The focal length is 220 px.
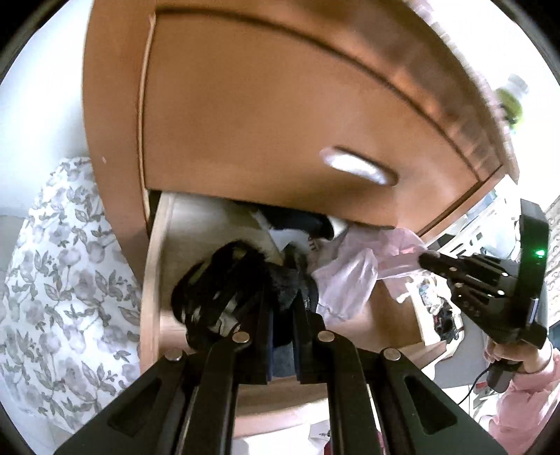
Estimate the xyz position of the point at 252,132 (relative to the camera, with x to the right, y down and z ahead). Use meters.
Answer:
(-0.019, -0.076, 0.136)

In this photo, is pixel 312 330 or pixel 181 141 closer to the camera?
pixel 312 330

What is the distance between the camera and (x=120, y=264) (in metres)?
0.346

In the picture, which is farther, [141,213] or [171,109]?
[141,213]

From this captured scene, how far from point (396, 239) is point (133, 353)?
1.512 feet

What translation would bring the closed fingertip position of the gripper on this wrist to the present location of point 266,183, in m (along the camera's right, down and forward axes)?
(-0.011, -0.085, 0.052)

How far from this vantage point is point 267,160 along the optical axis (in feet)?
0.529

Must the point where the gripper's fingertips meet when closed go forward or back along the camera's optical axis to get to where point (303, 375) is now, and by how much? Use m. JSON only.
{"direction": "back", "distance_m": 0.064}

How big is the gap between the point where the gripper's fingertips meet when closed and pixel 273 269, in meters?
0.017

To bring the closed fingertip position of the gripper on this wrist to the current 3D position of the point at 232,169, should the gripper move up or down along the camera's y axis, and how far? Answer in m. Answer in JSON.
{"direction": "up", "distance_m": 0.092}

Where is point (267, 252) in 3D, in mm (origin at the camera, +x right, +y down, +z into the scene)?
(-17, 16, 299)

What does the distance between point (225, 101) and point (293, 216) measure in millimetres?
181

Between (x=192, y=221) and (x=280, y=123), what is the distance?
0.193m

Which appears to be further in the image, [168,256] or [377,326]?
[377,326]

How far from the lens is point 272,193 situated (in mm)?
195

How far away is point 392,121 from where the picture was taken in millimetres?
132

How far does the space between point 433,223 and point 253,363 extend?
13.11 inches

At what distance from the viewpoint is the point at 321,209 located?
0.225 m

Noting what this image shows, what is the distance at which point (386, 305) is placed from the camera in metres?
0.325

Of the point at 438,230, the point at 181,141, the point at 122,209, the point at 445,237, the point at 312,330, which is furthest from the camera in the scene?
the point at 445,237

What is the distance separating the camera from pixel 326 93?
113mm

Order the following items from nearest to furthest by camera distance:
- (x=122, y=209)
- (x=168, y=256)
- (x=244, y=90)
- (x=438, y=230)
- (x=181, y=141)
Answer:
(x=244, y=90) < (x=181, y=141) < (x=122, y=209) < (x=168, y=256) < (x=438, y=230)

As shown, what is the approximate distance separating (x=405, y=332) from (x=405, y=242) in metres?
0.152

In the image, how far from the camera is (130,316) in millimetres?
310

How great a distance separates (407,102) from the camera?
114mm

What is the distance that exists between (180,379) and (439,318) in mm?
913

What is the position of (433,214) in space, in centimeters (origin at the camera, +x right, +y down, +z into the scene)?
(22.9, -3.9, 25.7)
